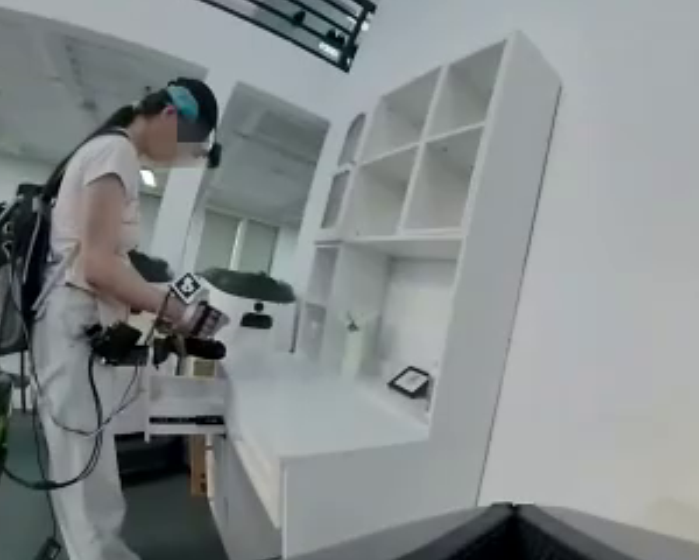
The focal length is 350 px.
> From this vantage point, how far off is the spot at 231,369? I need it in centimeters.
Roughly 118.3 centimeters.
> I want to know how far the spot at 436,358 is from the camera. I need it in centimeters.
Looks like 110.4 centimeters.
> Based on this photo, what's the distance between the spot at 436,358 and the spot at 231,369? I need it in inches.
About 26.1 inches.
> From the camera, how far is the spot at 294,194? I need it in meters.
It's roughly 3.862 meters from the lens.
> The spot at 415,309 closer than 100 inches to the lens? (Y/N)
Y.
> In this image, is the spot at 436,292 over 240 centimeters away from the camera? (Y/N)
N.
